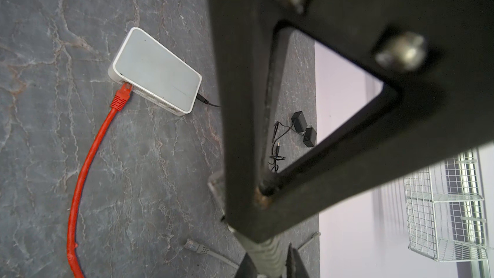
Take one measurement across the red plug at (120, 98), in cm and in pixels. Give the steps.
Real size ≈ 3.5 cm
Edge pixels: (115, 109), (128, 83)
Size in the image = √((128 - 115)² + (109 - 83)²) = 29 px
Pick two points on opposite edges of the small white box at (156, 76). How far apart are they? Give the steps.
Real size ≈ 7.2 cm
Edge pixels: (145, 97), (170, 52)
Size in the image = √((170 - 145)² + (97 - 52)²) = 51 px
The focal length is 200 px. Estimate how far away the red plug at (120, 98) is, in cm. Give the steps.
Depth = focal length × real size / size in the image = 200 × 3.5 / 29 = 24.1 cm
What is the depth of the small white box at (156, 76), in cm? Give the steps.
Depth = focal length × real size / size in the image = 200 × 7.2 / 51 = 28.2 cm
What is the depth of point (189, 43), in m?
0.333
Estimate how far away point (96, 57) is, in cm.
23.3
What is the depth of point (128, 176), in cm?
25.0
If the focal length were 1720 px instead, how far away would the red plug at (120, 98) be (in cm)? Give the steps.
Depth = focal length × real size / size in the image = 1720 × 3.5 / 29 = 207.6 cm
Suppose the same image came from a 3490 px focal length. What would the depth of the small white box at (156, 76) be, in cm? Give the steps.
Depth = focal length × real size / size in the image = 3490 × 7.2 / 51 = 492.7 cm
